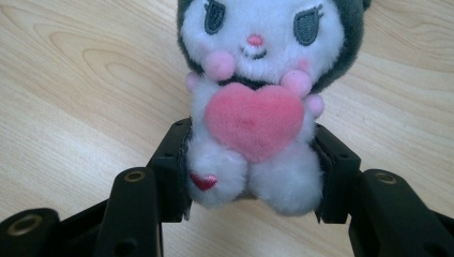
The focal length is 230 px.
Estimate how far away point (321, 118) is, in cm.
18.0
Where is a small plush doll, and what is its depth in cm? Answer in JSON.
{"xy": [269, 49], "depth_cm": 6.5}
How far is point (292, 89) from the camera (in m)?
0.066
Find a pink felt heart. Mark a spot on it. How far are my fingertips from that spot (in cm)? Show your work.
Where the fingertips would meet: at (245, 141), depth ≈ 11.2 cm
Pink felt heart: at (253, 118), depth ≈ 6.1 cm
Ahead = object depth - fingertip depth = 6.1 - 11.2 = -5.1 cm
Right of the fingertips ≈ -0.2 cm
Down from the fingertips ≈ -0.9 cm
Total distance = √(ahead² + right² + down²) = √((-5.1)² + (-0.2)² + (-0.9)²) = 5.2 cm
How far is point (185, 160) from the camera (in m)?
0.076
